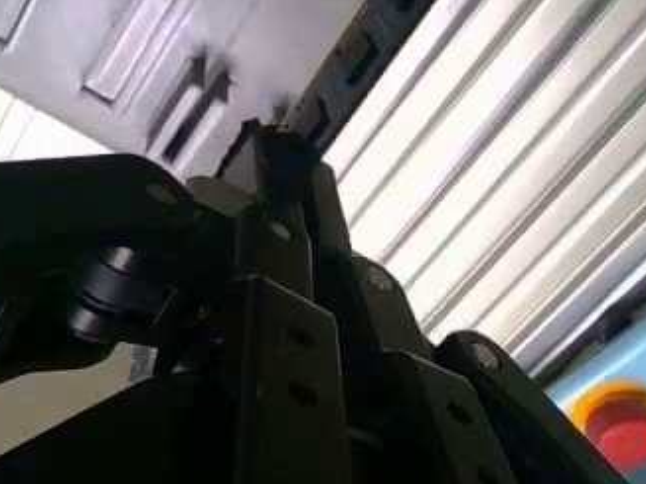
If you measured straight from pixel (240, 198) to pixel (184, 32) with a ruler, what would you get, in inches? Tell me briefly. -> My estimate is 6.2 inches.
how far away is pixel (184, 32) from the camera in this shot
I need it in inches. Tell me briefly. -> Its depth is about 10.7 inches.
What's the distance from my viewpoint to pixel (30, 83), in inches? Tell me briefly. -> It's roughly 10.9 inches from the lens.
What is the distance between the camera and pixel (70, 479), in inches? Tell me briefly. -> Maybe 2.7 inches.
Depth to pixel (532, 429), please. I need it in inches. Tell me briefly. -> I'd estimate 4.1 inches.
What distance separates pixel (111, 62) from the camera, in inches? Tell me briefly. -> That's 10.7 inches.
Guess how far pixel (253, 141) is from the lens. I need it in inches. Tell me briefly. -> I'd say 6.1 inches.
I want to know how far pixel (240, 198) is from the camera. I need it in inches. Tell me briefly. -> Roughly 5.2 inches.
